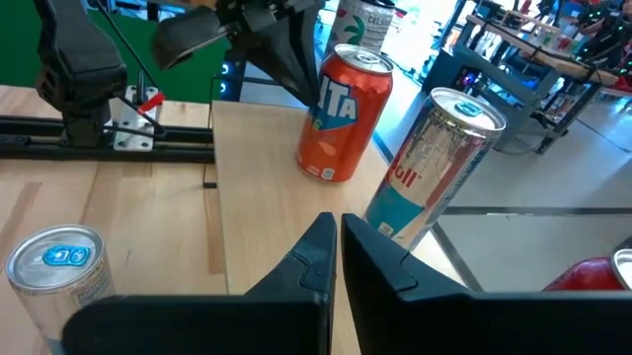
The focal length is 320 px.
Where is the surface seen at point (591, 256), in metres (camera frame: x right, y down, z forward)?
(1.767, 0.528, 2.038)

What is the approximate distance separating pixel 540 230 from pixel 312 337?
259.1cm

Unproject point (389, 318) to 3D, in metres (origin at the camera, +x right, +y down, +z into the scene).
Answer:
(0.014, 0.027, 0.061)

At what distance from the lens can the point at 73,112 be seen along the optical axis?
1.355 feet

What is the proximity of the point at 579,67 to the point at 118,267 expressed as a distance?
3.242m

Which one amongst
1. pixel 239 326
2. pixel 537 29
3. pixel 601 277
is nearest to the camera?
pixel 239 326

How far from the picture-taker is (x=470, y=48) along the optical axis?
3319 mm

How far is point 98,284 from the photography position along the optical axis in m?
0.226

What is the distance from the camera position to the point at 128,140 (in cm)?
47.7

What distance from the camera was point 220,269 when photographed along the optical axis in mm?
383

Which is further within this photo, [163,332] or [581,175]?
[581,175]

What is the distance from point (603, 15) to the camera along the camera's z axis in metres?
2.530

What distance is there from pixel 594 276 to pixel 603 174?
4.001m

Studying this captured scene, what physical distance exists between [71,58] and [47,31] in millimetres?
36

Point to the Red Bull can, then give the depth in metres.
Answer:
[425,177], 0.218 metres

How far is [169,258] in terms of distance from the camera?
1.235 feet

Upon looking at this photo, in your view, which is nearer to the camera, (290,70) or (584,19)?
(290,70)

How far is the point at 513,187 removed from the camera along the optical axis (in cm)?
247.2
